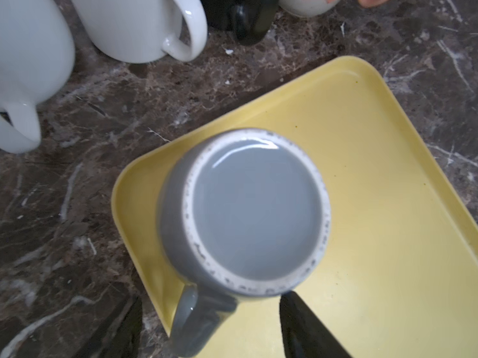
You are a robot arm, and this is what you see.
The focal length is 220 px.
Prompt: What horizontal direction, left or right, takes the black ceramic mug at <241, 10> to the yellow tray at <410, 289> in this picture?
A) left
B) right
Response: B

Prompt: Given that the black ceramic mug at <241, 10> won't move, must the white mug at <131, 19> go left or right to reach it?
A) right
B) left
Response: A

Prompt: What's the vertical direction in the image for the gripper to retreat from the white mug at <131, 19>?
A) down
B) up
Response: A

